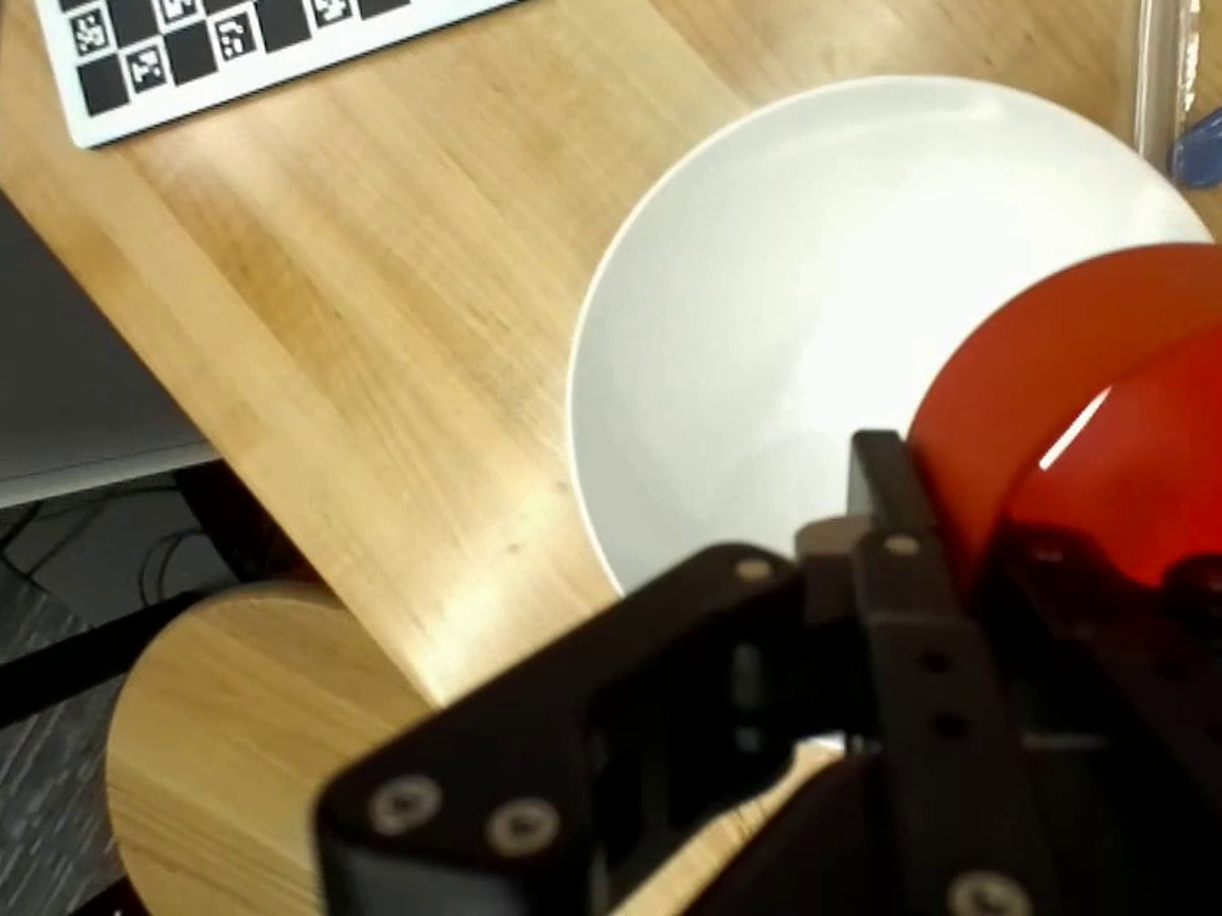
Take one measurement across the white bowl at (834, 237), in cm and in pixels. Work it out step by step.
Physical size ≈ 15.9 cm
Edge pixels: (574, 476), (1063, 109)
Size in the image = √((1063 − 574)² + (476 − 109)²) = 611 px
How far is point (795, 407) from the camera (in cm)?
33.2
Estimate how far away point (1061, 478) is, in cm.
18.9
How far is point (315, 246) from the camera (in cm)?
38.6
